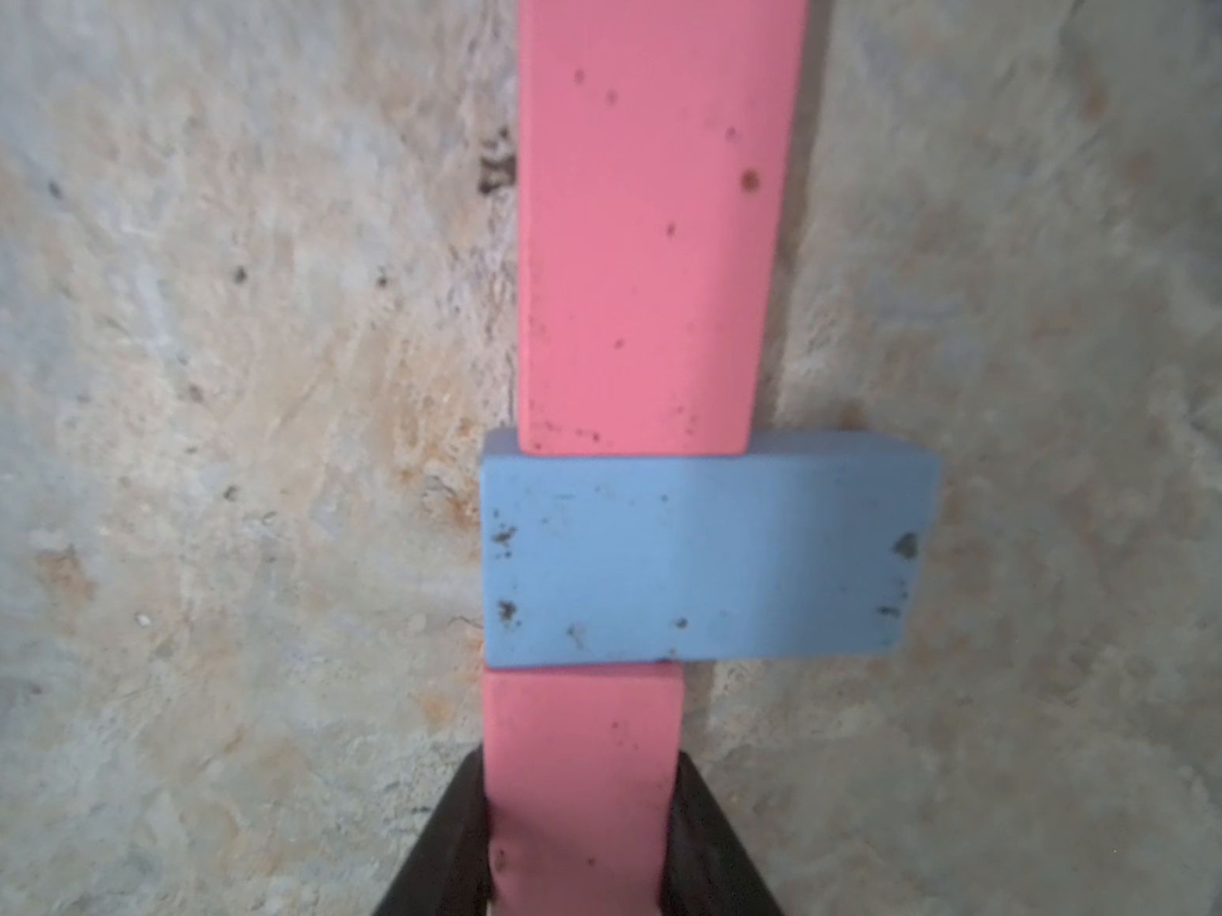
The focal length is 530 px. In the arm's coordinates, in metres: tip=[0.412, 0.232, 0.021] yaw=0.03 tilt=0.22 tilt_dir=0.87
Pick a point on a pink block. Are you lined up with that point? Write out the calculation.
Pink block: at (580, 750)
Where the gripper would land: (573, 773)
Offset right in the image ≈ -0.001 m
Offset up in the image ≈ 0.017 m
Image right, in the arm's axes = (cos(yaw), sin(yaw)) = (cos(0.03), sin(0.03)) = (1.000, 0.030)
Image up, in the arm's axes = (-sin(yaw), cos(yaw)) = (-0.030, 1.000)
Move = offset right × image right + offset up × image up = -0.001 × (1.000, 0.030) + 0.017 × (-0.030, 1.000) = (-0.002, 0.017) m
New position = tip + move = (0.412, 0.232) + (-0.002, 0.017) = (0.410, 0.249) m
Distance to move = √((-0.002)² + 0.017²) = 0.017 m
Lined up (within 0.02 m)? 0.017 < 0.02, so yes
